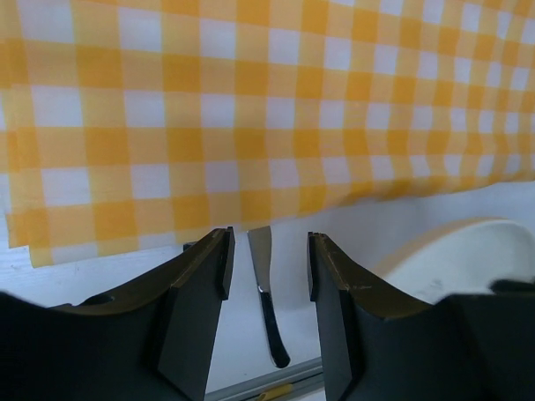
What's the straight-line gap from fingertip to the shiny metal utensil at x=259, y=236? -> 171 millimeters.
